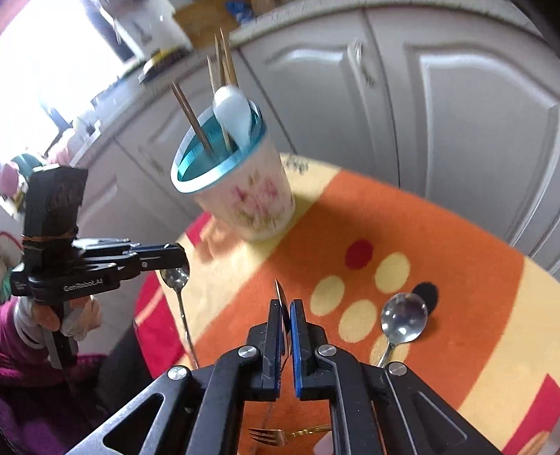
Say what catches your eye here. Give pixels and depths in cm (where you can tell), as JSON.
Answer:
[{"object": "flowery cup", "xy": [242, 195], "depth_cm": 21.4}, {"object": "white spoon", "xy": [233, 111], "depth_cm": 21.9}, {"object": "loose spoon", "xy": [402, 321], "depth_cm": 14.7}, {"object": "gold fork", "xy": [267, 436]}]

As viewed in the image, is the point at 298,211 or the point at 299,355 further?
the point at 298,211

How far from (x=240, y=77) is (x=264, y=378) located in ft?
2.567

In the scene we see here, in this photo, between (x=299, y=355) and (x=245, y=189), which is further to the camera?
(x=245, y=189)

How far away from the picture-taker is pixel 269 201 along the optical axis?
0.238 meters

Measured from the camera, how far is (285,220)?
274 millimetres

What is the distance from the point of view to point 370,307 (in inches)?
7.07

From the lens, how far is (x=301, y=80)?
1.736 feet

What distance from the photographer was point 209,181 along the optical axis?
0.632 feet

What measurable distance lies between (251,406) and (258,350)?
151 mm

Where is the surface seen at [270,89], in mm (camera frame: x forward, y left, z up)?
(652, 33, 464)

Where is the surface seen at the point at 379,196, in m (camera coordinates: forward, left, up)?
(0.247, -0.118, 0.039)

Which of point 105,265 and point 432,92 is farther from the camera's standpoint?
point 432,92

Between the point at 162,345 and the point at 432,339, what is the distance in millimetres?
318

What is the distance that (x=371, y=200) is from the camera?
248 millimetres

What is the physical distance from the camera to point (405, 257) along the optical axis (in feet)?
0.628

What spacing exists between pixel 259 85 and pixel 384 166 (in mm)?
489

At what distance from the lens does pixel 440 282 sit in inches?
6.37
